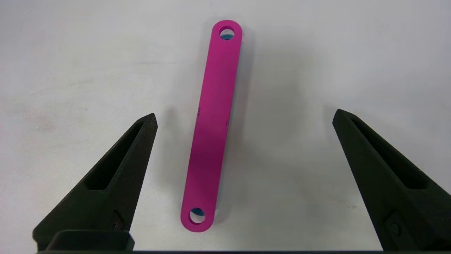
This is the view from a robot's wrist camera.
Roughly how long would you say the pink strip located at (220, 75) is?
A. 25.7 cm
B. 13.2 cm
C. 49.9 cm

B.

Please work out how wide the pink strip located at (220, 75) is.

1.9 cm

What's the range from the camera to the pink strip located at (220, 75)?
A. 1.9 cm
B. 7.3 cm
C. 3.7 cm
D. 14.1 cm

D.

